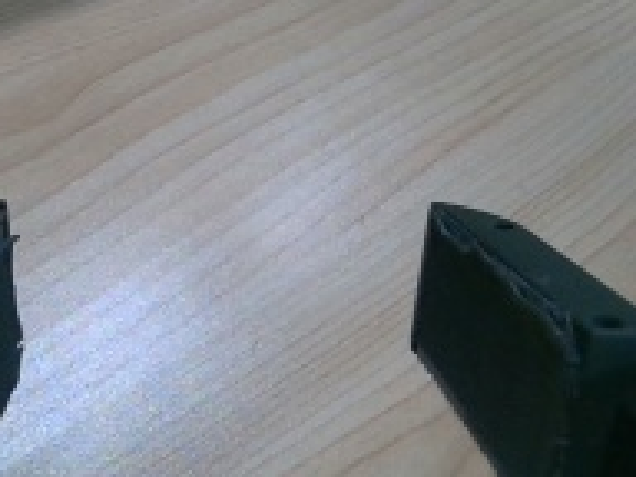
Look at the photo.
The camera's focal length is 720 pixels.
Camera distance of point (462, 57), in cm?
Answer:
25.3cm
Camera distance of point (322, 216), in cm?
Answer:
19.6cm
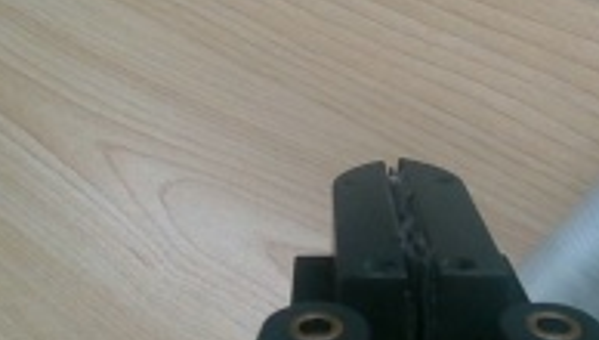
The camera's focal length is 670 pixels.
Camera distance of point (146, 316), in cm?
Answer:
19.9cm
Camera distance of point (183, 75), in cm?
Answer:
25.3cm
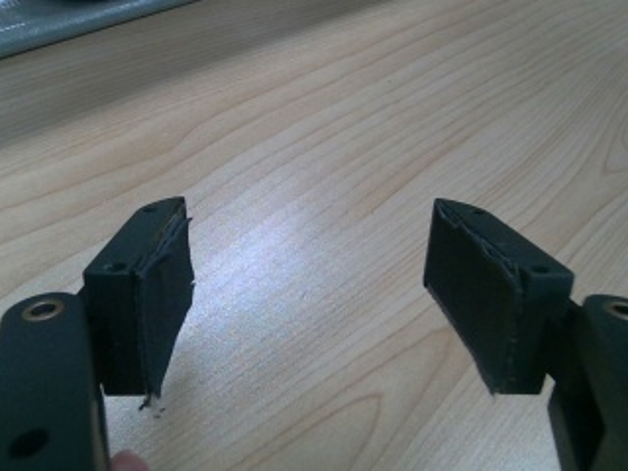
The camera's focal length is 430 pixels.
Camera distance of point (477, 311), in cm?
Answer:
9.0cm
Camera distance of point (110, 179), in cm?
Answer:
15.6cm
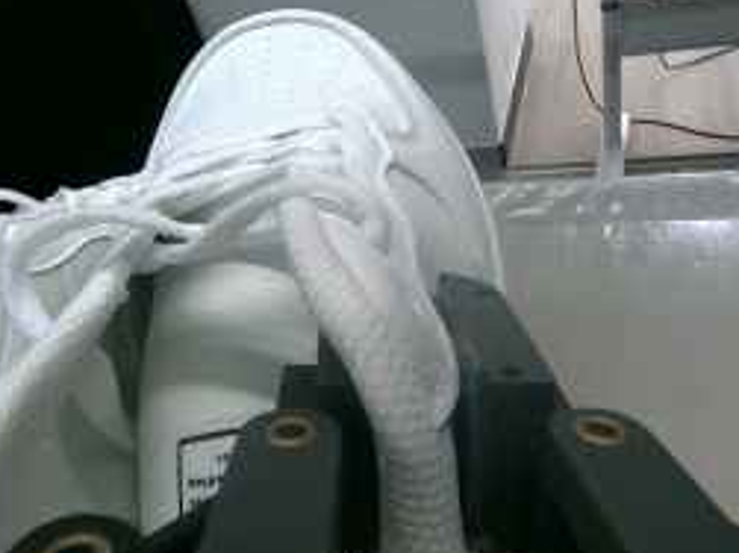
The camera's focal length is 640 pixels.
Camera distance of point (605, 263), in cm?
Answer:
27.1cm
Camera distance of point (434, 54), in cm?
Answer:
160.8cm
